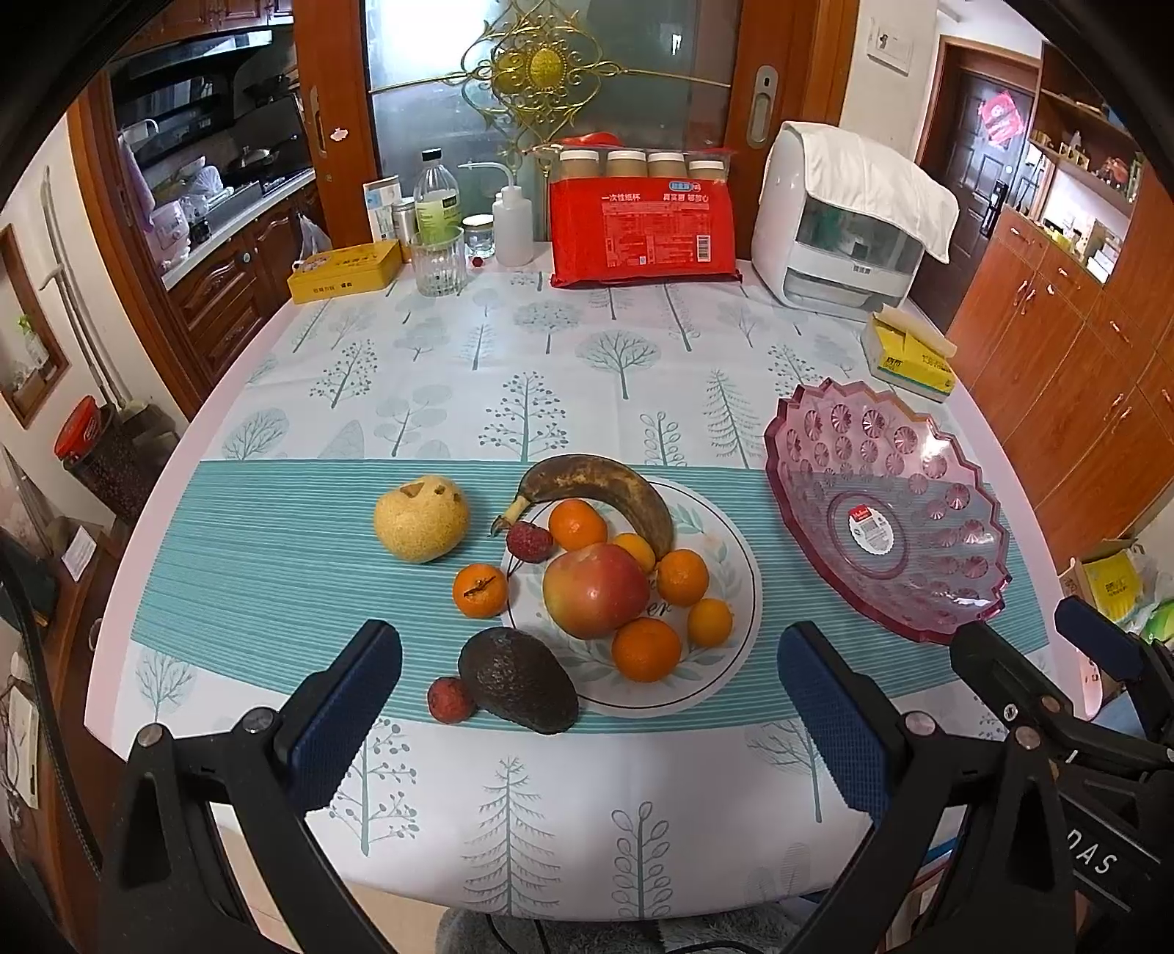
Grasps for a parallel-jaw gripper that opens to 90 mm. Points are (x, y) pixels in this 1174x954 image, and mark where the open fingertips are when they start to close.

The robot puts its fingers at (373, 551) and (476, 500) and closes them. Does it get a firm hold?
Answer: Yes

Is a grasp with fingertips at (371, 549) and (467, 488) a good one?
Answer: Yes

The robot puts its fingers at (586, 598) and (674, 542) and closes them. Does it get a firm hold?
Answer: No

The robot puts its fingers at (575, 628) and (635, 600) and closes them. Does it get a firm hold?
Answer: No

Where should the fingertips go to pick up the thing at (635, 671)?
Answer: [[555, 644], [653, 586]]

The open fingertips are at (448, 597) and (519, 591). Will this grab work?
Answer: Yes

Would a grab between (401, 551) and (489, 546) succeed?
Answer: No

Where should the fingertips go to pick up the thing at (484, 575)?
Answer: [[445, 613], [521, 582]]

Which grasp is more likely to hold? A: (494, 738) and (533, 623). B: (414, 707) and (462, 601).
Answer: A

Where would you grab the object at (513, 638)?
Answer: [[500, 736], [545, 631]]

